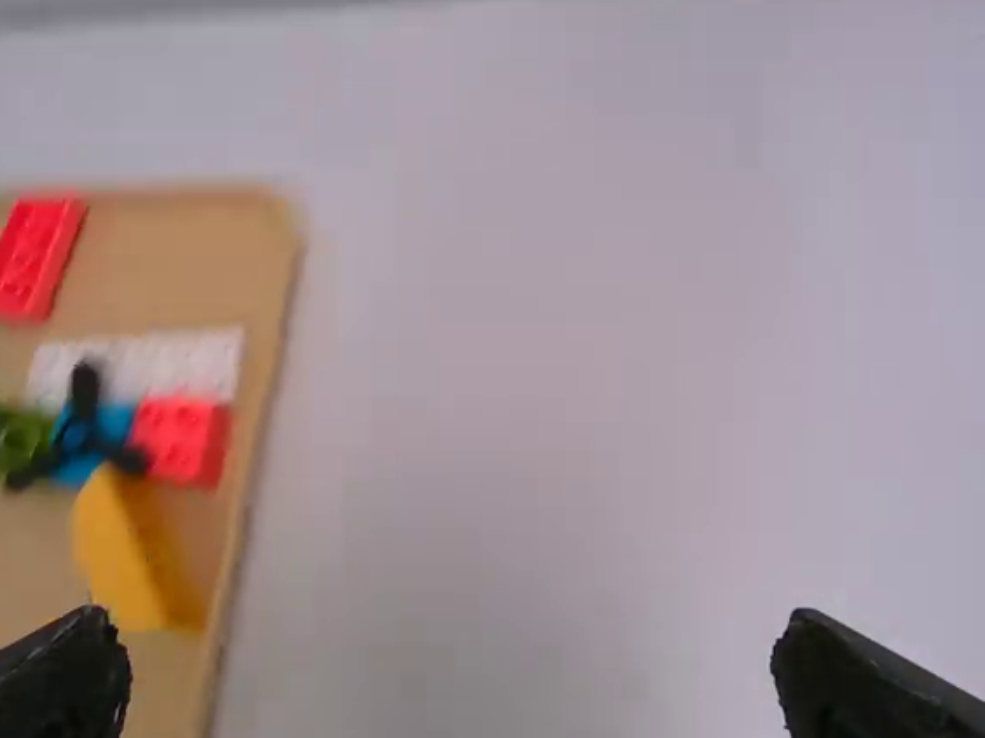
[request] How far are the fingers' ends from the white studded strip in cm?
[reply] Roughly 22.1 cm.
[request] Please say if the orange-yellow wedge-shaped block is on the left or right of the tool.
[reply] Left!
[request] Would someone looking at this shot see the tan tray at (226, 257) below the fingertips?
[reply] No.
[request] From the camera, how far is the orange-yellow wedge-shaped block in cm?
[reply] It's 22.8 cm away.
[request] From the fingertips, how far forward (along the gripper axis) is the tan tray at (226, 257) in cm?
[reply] It's 23.1 cm.
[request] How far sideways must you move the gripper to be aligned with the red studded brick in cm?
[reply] For the red studded brick: 18.6 cm to the left.
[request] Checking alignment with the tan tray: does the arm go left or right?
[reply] Looks like left.
